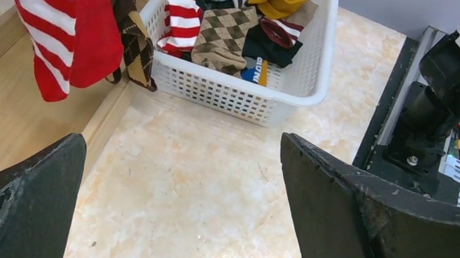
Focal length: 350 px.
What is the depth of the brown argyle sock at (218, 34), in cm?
58.9
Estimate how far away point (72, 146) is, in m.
0.132
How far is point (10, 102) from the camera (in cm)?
48.7
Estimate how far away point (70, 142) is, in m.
0.132
